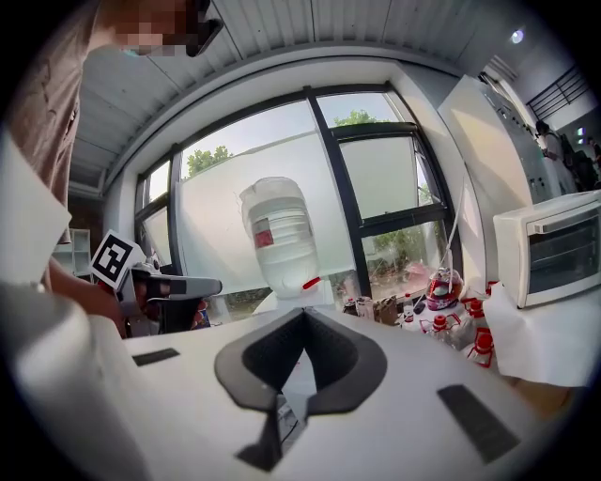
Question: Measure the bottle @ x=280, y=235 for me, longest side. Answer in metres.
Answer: 0.456

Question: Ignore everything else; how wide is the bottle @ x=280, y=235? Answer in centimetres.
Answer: 22.6

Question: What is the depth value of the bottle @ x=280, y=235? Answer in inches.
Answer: 19.4

